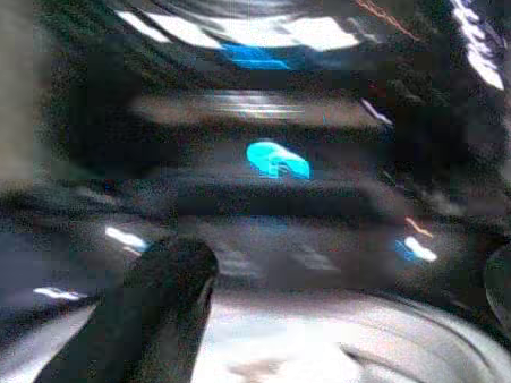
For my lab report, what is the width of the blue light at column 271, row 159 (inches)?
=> 1.2 inches
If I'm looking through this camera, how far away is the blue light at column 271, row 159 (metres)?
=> 0.453 metres
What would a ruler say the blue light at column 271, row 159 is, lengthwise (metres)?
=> 0.057 metres
